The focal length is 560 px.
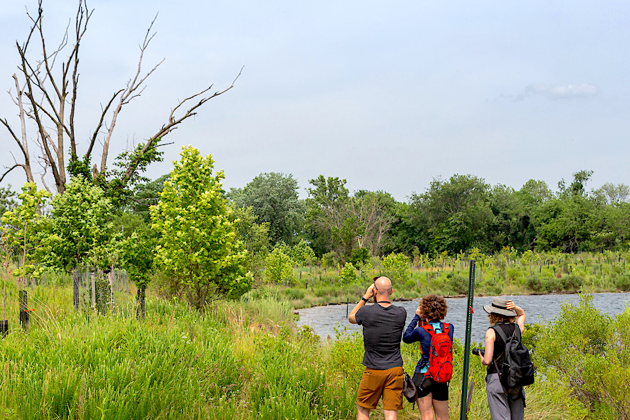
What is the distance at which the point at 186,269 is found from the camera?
42.3 ft

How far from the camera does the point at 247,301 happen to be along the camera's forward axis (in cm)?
1800

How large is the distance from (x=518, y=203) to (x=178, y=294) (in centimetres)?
4910

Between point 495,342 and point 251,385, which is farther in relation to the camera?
point 251,385

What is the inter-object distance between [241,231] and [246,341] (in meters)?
19.3

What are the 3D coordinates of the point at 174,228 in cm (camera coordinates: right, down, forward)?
(-328, 42, 1288)

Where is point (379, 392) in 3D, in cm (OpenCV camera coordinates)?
(63, 179, 545)

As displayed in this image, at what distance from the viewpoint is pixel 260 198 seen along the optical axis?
2083 inches

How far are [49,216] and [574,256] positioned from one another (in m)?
43.0

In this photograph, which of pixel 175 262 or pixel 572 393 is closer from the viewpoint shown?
pixel 572 393

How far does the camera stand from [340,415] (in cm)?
714

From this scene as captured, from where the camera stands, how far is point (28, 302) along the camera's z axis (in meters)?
10.7

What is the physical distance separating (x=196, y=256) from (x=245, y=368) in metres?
5.02

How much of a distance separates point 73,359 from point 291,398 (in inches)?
111

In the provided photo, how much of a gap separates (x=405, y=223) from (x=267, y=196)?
15141 mm

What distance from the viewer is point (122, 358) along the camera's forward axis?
716 centimetres

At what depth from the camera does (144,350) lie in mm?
7582

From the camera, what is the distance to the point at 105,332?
25.9 feet

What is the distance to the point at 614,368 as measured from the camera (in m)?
6.93

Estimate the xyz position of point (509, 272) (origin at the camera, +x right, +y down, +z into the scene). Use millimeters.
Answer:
(12297, 3966, 35663)

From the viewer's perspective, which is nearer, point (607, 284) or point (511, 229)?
point (607, 284)

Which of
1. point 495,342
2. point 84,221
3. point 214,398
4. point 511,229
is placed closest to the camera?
point 495,342

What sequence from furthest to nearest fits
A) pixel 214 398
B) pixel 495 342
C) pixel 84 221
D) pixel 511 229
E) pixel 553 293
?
pixel 511 229
pixel 553 293
pixel 84 221
pixel 214 398
pixel 495 342
